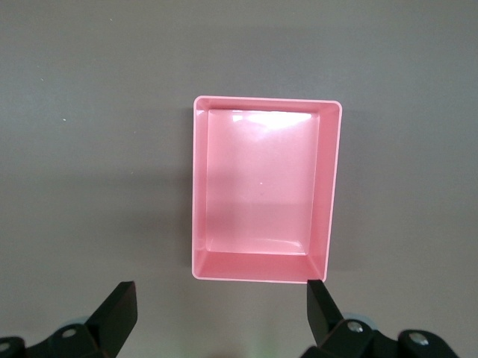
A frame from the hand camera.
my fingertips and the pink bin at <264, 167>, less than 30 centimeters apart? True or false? false
